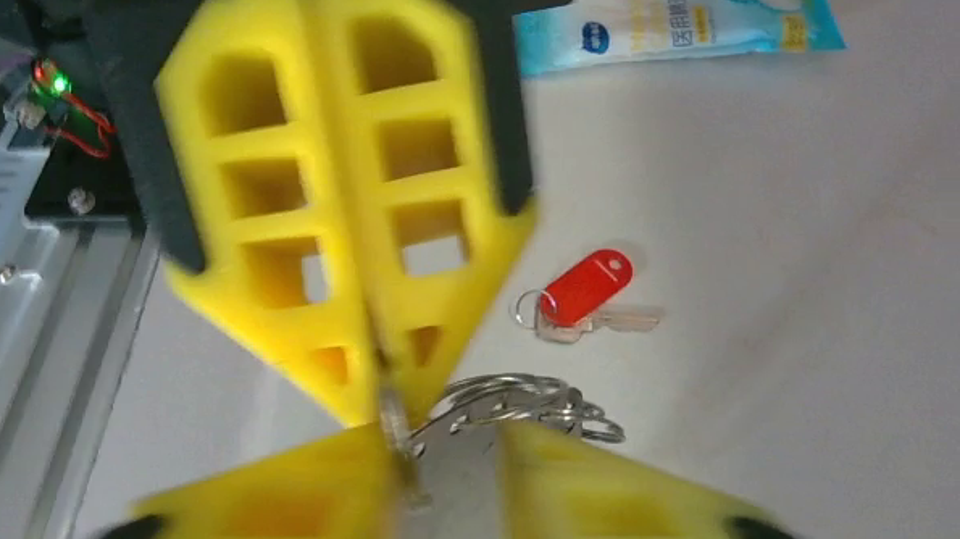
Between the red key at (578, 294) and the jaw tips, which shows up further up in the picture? The red key at (578, 294)
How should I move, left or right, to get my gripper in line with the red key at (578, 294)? Right
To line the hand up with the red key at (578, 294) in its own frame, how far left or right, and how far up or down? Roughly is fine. Right 6 cm and down 9 cm
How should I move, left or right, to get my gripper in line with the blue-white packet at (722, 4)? Right
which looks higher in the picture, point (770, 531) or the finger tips The finger tips
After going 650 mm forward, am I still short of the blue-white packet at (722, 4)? No
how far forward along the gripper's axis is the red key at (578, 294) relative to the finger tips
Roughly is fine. 17 cm
